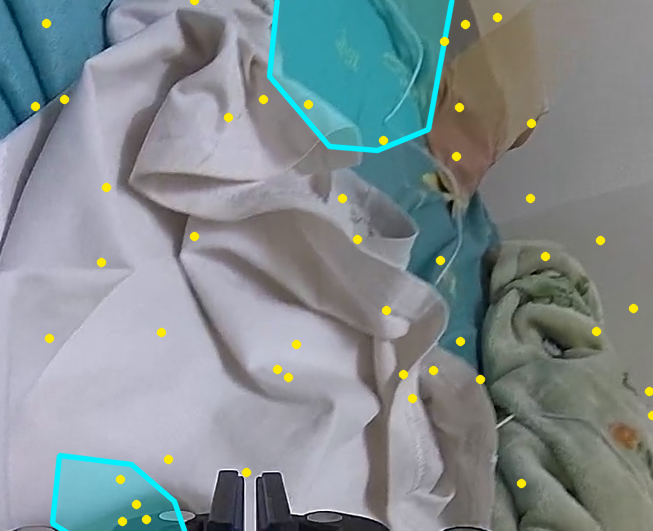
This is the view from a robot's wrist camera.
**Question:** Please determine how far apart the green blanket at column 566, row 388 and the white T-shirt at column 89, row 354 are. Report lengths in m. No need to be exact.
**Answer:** 0.67

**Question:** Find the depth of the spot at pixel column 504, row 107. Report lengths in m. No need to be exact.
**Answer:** 1.12

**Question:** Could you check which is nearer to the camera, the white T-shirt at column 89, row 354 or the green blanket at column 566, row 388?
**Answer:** white T-shirt

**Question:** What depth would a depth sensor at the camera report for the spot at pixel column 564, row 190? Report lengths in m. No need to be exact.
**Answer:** 1.48

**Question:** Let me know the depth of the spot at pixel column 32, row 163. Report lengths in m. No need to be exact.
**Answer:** 0.21

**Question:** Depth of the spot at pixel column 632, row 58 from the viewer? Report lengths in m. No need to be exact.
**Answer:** 1.26

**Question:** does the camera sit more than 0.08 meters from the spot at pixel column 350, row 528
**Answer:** Yes

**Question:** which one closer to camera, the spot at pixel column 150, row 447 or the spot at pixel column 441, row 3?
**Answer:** spot at pixel column 150, row 447

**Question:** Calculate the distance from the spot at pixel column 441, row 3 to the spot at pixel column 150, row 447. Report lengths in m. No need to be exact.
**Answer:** 0.96

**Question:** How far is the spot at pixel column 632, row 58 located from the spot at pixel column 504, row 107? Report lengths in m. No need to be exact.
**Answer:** 0.41

